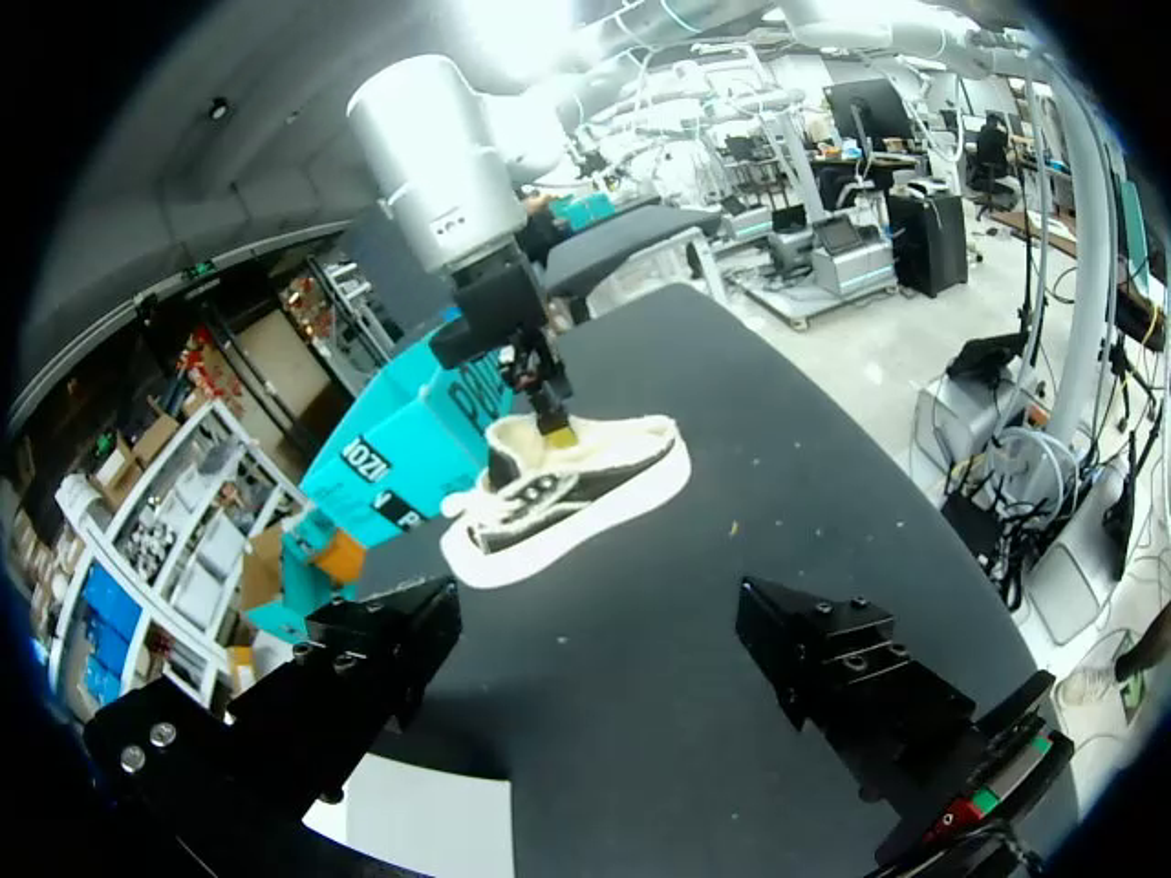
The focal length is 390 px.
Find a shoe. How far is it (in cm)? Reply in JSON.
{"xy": [542, 498], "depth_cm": 32.2}
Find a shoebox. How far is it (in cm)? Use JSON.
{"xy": [408, 447], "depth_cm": 44.0}
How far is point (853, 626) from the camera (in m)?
0.061
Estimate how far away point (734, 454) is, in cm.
35.1
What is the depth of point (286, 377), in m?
2.472
